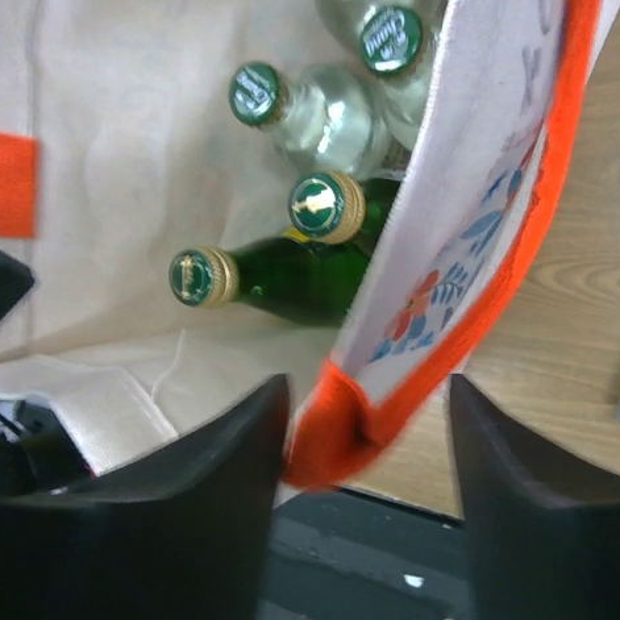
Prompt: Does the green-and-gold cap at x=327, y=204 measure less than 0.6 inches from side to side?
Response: No

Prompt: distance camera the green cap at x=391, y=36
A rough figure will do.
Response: 20 centimeters

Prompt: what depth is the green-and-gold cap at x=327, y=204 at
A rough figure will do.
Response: 20 centimeters

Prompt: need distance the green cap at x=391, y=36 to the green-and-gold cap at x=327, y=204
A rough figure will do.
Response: 7 centimeters

